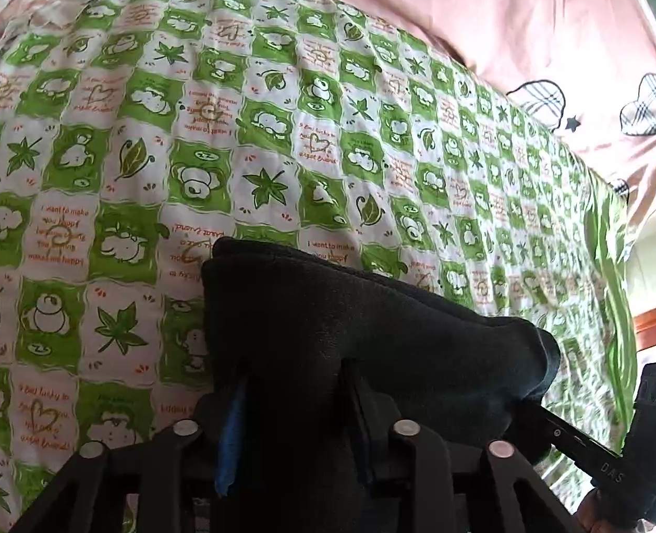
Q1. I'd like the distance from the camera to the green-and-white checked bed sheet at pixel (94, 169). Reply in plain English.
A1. Depth: 14.0 centimeters.

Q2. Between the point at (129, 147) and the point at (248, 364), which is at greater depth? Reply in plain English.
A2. The point at (129, 147) is more distant.

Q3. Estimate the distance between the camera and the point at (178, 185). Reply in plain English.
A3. About 16.3 centimeters.

